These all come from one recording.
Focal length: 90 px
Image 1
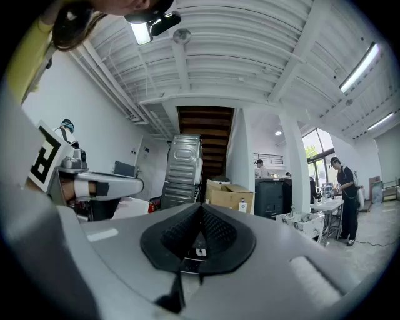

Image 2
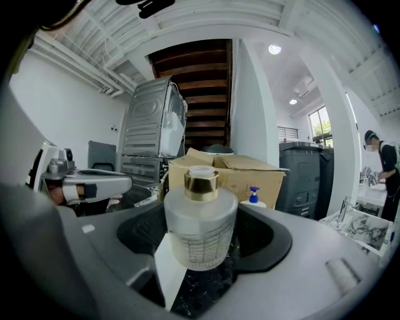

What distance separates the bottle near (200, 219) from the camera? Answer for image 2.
around 0.05m
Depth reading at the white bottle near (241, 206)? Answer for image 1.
around 0.94m
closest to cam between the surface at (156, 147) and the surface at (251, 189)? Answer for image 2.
the surface at (251, 189)
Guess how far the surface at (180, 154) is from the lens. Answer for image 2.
around 1.04m
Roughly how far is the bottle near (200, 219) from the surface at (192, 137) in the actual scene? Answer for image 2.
around 2.49m
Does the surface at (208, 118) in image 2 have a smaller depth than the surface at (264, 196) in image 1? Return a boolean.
false
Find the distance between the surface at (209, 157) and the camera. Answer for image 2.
around 0.91m
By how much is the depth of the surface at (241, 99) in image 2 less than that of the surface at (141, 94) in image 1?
0.55m
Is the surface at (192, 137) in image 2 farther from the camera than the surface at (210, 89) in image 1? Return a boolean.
true
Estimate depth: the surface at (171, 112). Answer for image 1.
around 1.95m
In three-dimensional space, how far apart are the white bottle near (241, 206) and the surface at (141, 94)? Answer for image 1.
around 2.78m
